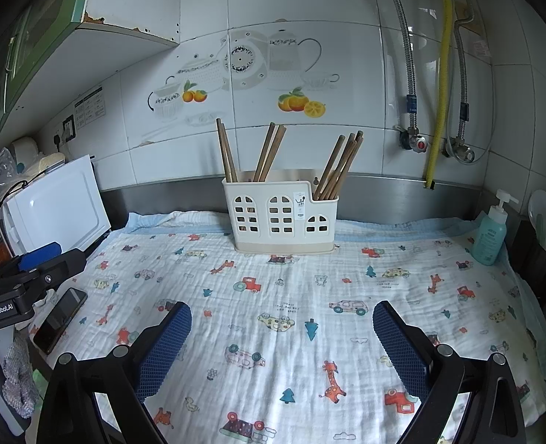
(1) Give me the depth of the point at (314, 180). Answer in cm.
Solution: Somewhere near 40.5 centimeters.
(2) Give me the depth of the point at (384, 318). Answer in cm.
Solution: Somewhere near 8.4 centimeters.
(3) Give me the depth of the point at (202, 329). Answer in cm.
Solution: Somewhere near 27.6 centimeters.
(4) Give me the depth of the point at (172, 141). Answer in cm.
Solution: Somewhere near 50.9 centimeters.
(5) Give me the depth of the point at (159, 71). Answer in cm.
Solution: Somewhere near 42.2 centimeters.
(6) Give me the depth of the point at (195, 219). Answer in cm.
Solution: Somewhere near 53.3 centimeters.
